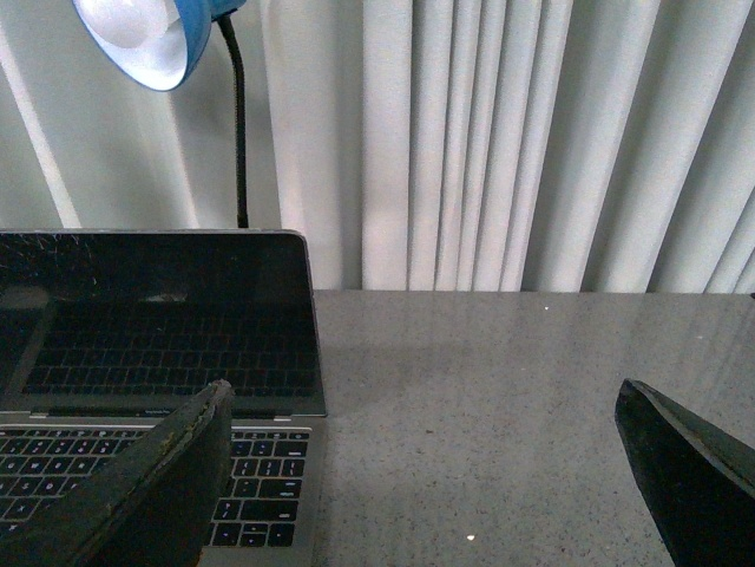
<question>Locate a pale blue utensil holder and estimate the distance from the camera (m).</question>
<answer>No pale blue utensil holder in view, so I can't say.</answer>
